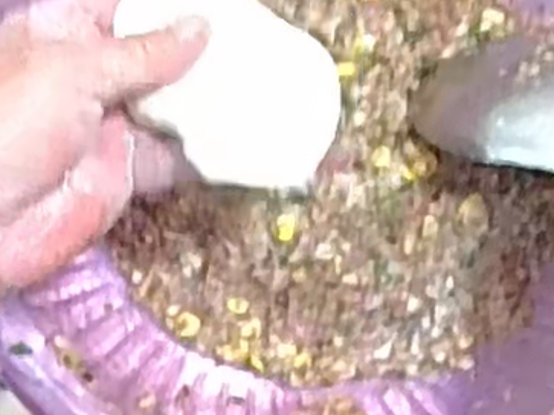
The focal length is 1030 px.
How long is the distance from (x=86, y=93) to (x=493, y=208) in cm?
20.6

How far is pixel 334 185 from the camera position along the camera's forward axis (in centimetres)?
42.6

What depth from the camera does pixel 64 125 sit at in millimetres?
308

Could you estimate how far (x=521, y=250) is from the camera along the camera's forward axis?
1.492 ft

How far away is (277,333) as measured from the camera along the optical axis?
1.499 ft

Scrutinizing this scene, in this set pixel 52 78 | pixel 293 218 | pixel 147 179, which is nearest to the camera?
pixel 52 78

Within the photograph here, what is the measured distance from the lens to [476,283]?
0.45 metres

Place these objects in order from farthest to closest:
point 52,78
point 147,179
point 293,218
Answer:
point 293,218 > point 147,179 > point 52,78

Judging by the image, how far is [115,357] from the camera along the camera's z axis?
40.9 centimetres

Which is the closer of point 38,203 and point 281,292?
point 38,203

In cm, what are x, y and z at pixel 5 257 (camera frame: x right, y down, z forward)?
(-8.2, 1.5, 30.7)

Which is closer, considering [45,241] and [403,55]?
[45,241]

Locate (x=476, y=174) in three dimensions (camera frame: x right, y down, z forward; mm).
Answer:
(84, -14, 443)

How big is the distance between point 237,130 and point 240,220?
0.306 feet

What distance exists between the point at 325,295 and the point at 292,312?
0.02 meters

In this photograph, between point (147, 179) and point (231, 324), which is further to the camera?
point (231, 324)

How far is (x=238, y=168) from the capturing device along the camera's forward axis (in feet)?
1.08

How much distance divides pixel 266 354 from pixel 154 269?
6.2cm

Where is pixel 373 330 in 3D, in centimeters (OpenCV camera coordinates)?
(4.2, 5.4, 45.5)

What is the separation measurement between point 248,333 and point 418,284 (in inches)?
3.06

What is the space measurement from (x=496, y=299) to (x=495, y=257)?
0.062 ft

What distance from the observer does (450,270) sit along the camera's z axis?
1.485 ft

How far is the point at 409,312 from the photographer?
0.46 metres
